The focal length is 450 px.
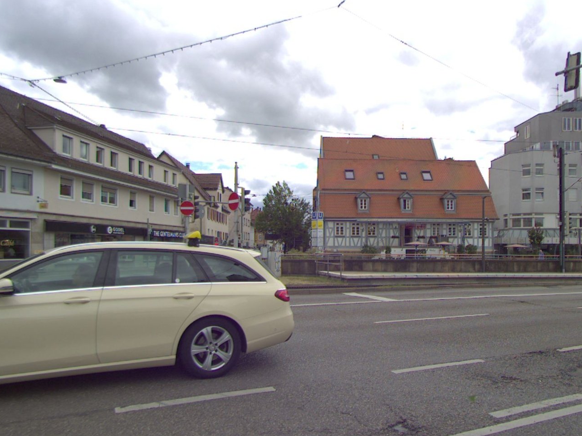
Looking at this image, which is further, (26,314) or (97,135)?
(97,135)

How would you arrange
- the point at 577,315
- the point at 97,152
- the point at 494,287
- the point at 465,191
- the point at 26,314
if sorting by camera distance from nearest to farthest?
the point at 26,314 < the point at 577,315 < the point at 494,287 < the point at 97,152 < the point at 465,191

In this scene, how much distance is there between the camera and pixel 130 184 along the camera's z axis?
40.0 metres

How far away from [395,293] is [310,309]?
27.5 ft

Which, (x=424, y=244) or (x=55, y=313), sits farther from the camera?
(x=424, y=244)

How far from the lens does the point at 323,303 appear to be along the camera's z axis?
558 cm

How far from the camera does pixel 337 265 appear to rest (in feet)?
65.5

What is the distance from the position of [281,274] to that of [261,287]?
0.41m

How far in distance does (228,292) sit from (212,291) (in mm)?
186

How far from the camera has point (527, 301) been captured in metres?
11.3

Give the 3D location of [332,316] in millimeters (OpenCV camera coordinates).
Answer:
(538, 1221, 5681)

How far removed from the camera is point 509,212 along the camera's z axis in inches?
2159

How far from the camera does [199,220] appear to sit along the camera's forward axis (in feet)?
190

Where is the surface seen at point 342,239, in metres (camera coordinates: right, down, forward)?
(5.29, 2.16, 45.40)

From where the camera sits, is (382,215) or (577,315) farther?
(382,215)

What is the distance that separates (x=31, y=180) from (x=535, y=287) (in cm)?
2932

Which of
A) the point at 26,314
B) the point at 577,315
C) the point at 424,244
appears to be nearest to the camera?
the point at 26,314

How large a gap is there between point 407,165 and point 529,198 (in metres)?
16.7

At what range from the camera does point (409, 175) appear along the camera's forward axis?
160 ft

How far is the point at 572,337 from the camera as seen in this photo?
22.3ft

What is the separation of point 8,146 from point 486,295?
27739 mm

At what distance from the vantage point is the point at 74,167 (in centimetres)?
3230

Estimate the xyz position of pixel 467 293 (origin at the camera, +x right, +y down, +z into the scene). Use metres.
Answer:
(5.34, 2.20, 13.06)
